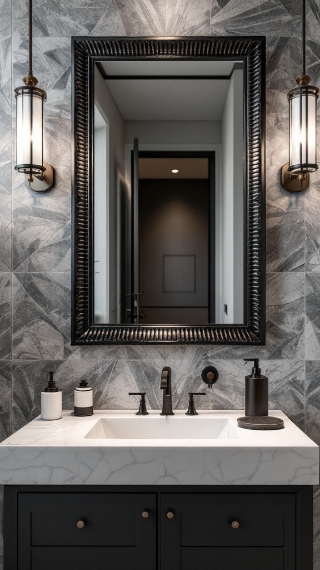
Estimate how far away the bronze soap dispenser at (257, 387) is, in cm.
160.7
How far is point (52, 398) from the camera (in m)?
1.626
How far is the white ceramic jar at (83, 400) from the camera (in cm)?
166.5
